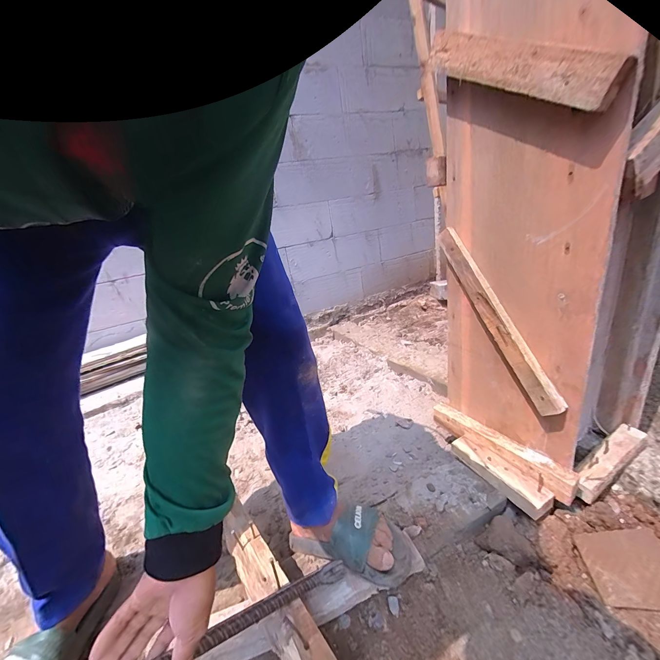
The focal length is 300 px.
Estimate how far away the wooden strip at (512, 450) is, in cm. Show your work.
Edge pixels: (433, 415), (576, 492)
Physical span ≈ 39.2 cm
Span in the image = √((576 - 433)² + (492 - 415)²) = 162 px
Depth = focal length × physical span / span in the image = 300 × 39.2 / 162 = 72.6 cm
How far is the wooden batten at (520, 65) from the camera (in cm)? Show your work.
Edge pixels: (431, 56), (619, 85)
Physical span ≈ 29.5 cm
Span in the image = √((619 - 431)² + (85 - 56)²) = 190 px
Depth = focal length × physical span / span in the image = 300 × 29.5 / 190 = 46.6 cm
